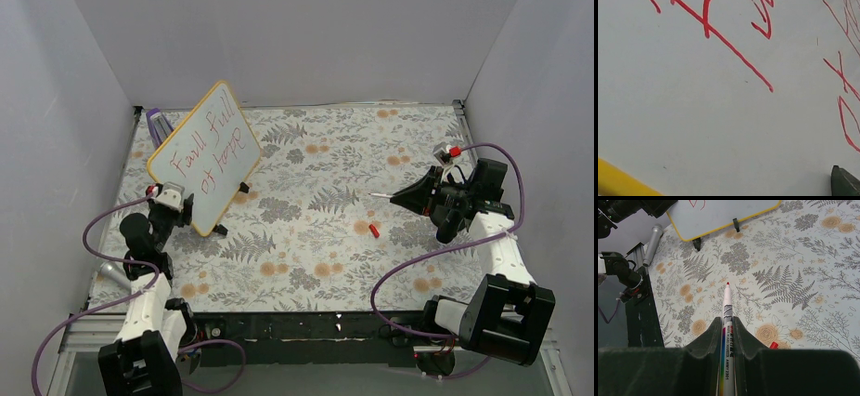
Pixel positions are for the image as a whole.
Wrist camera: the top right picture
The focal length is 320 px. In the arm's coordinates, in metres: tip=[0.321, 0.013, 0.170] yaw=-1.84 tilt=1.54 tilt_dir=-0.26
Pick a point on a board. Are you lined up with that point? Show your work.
Board: pixel (686, 125)
Going straight down, the gripper lands at: (774, 174)
Error right in the picture ≈ -0.006 m
Error up in the picture ≈ -0.018 m, ignoring height (the point only appears above the landing spot because of the viewpoint)
Picture right, in the arm's axes = (cos(yaw), sin(yaw)) = (cos(-1.84), sin(-1.84)) = (-0.266, -0.964)
Picture up, in the arm's axes = (-sin(yaw), cos(yaw)) = (0.964, -0.266)
Move = error right × picture right + error up × picture up = -0.006 × (-0.266, -0.964) + (-0.018) × (0.964, -0.266) = (-0.016, 0.011) m
Goal = tip + move = (0.321, 0.013) + (-0.016, 0.011) = (0.305, 0.024) m
Length of the move = √((-0.016)² + 0.011²) = 0.019 m
Lined up (within 0.02 m)? 0.019 < 0.02, so yes
